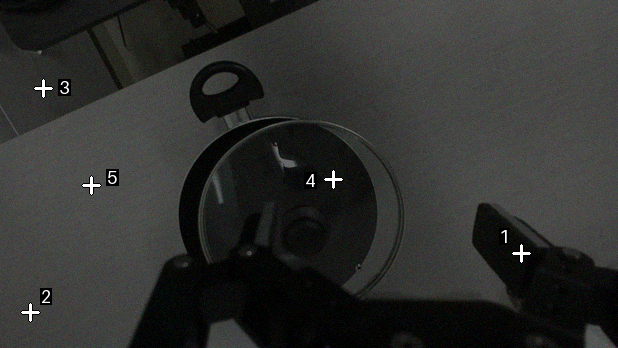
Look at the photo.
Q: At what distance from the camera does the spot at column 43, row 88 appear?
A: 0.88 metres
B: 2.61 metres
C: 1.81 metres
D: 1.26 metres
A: A
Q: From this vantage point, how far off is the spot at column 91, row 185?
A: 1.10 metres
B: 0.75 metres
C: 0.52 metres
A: C
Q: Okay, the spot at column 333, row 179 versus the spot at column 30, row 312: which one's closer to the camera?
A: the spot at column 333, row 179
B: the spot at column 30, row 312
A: A
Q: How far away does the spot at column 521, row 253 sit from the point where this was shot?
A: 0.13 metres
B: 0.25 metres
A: A
